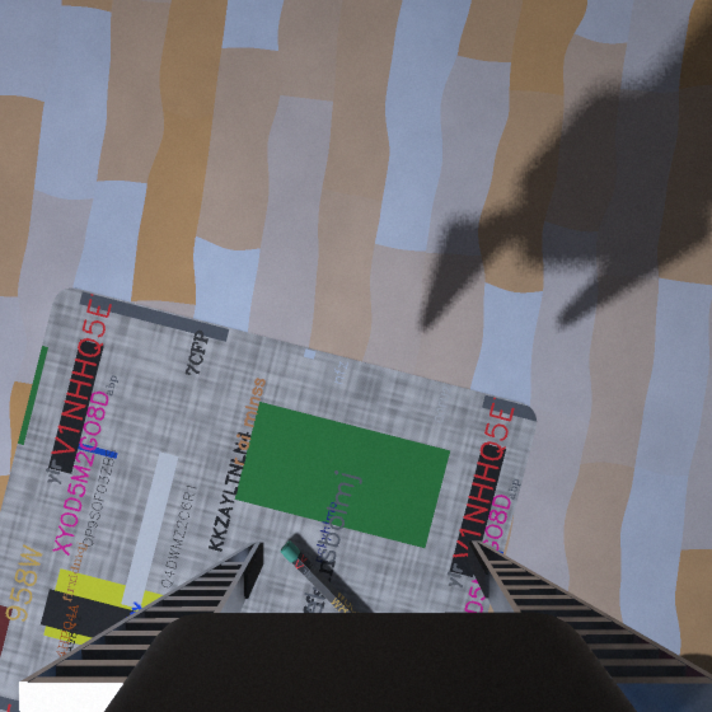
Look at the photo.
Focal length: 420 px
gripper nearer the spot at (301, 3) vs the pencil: pencil
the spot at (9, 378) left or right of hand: left
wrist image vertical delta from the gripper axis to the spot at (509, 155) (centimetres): up 20
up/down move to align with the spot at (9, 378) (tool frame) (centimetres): up 6
